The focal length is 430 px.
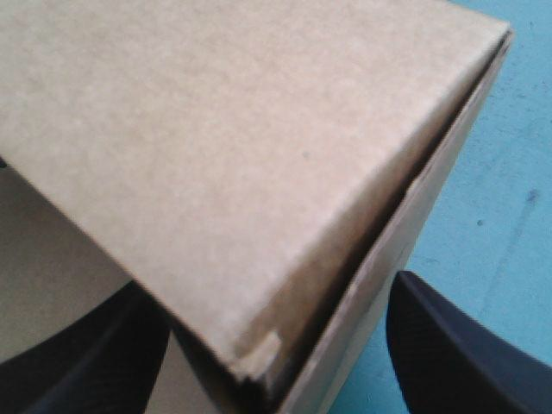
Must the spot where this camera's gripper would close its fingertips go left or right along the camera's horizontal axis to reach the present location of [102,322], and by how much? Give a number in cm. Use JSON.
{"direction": "left", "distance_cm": 3.6}

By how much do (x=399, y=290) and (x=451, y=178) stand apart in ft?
0.623

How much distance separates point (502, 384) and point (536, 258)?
217 millimetres

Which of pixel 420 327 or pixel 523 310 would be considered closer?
pixel 420 327

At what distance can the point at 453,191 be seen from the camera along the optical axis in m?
0.274

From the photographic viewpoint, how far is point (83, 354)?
0.075 meters

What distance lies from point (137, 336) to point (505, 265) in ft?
0.747

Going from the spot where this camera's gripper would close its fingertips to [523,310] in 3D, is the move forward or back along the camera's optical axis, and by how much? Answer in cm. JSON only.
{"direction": "forward", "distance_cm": 11.8}

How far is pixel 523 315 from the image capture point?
240mm

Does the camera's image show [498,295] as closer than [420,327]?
No

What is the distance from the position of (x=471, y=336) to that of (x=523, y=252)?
0.200 meters

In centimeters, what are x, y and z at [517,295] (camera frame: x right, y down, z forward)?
(13.8, 6.2, 24.4)

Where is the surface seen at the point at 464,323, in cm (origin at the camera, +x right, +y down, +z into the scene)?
(4.0, 2.9, 9.0)

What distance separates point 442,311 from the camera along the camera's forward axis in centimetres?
9.5

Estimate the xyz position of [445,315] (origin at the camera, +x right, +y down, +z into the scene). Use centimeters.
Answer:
(3.7, 2.8, 9.3)

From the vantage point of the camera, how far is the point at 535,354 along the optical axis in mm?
231

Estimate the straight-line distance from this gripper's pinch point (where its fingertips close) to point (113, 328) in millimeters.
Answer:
50

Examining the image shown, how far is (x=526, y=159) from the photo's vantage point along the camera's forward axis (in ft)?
0.907

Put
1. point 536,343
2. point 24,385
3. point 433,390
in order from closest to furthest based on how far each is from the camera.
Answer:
point 24,385, point 433,390, point 536,343

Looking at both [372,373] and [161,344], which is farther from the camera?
[372,373]

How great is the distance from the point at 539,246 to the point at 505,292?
0.036 meters

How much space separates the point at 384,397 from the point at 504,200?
0.139 m

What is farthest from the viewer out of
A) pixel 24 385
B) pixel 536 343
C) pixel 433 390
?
pixel 536 343

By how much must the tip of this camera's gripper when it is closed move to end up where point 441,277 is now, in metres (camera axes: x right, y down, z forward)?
(0.097, 0.021, 0.131)

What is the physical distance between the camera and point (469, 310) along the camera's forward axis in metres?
0.244

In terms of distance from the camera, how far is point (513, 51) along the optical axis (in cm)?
31.1

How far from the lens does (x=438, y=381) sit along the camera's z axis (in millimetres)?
90
